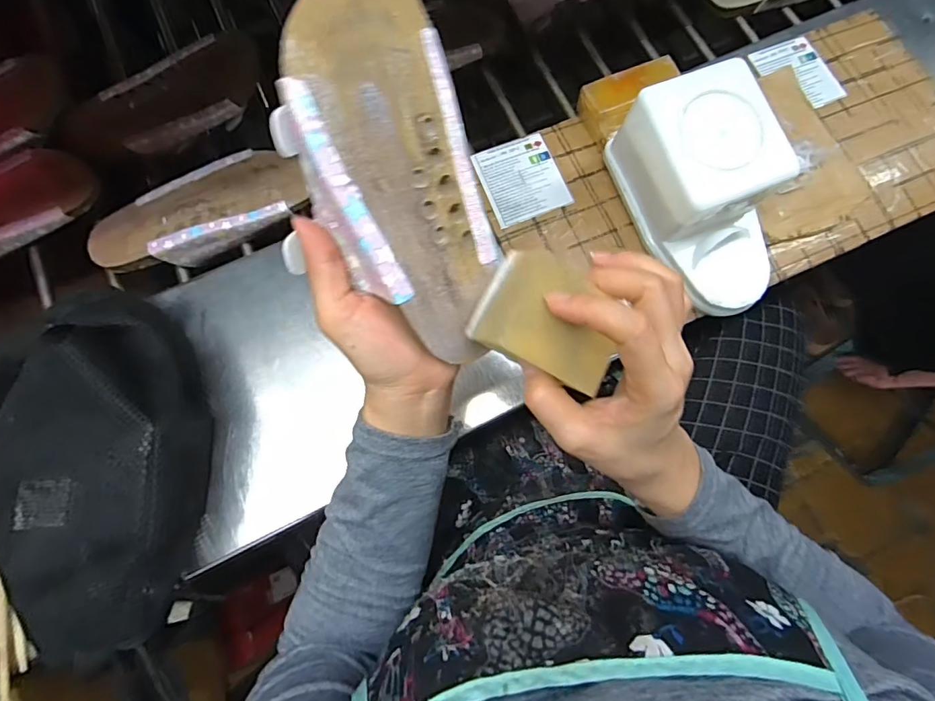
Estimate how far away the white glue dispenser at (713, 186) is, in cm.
41.3
